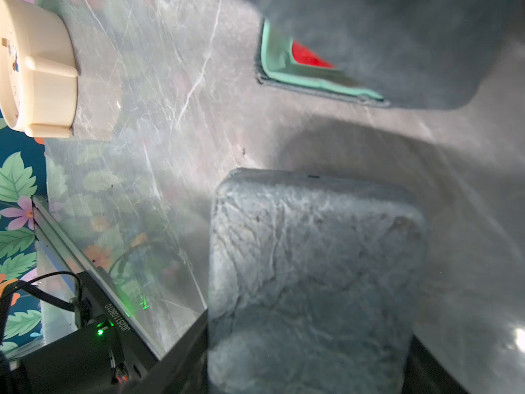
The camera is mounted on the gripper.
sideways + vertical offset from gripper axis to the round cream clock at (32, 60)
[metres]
left 0.232 metres / up 0.099 metres
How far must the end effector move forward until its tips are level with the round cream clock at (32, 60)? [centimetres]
16.3 centimetres
